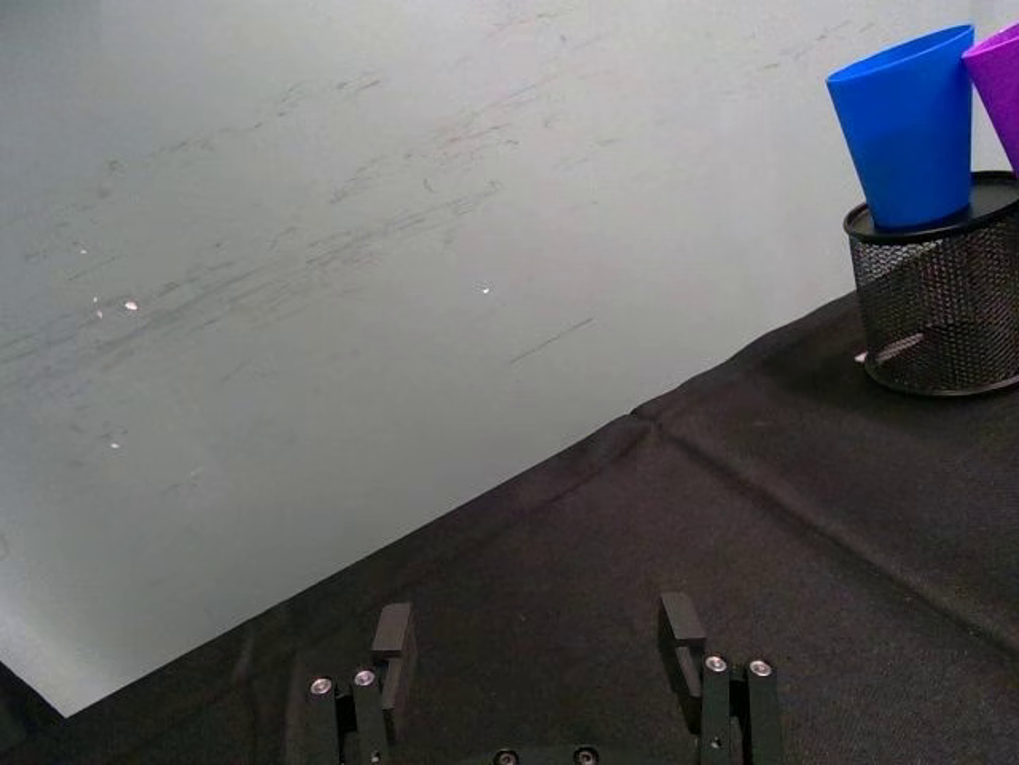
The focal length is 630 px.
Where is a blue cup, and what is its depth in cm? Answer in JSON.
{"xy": [903, 99], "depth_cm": 29.0}
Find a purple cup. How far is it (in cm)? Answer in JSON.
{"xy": [992, 59], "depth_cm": 26.4}
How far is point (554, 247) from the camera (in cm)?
71.6
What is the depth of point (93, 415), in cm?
60.1
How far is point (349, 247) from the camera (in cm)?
64.0
